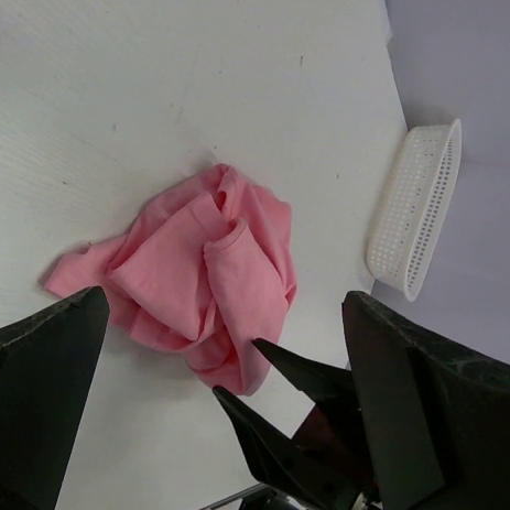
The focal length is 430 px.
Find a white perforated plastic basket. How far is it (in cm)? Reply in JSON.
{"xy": [416, 196], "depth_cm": 78.3}
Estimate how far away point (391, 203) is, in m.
0.813
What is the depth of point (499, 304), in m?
0.884
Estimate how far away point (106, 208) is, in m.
0.303
